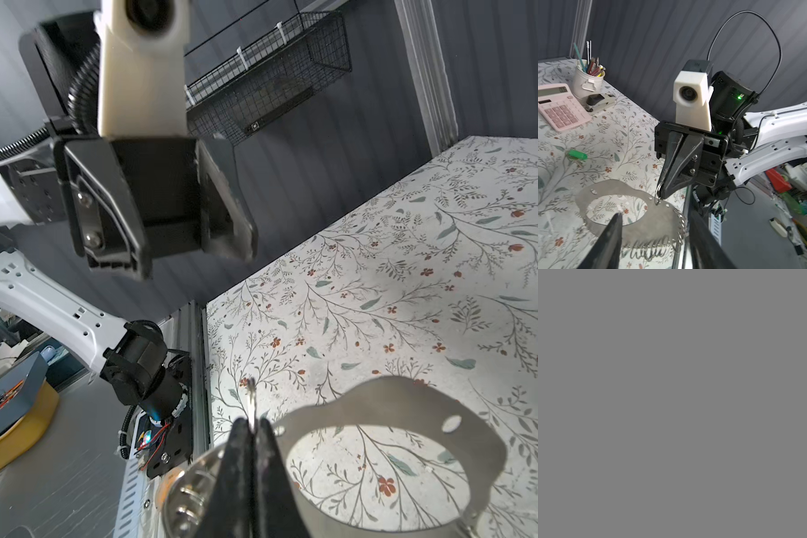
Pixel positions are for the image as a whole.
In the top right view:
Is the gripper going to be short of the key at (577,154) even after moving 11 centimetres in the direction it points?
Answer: yes
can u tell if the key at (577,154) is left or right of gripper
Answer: left
